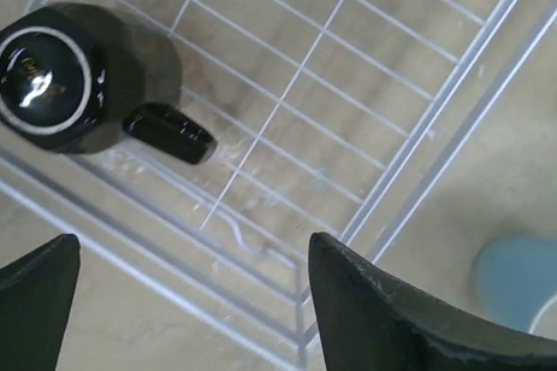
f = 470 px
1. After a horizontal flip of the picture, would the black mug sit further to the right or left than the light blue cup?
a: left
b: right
b: right
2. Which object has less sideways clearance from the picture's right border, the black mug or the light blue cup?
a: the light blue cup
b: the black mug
a: the light blue cup
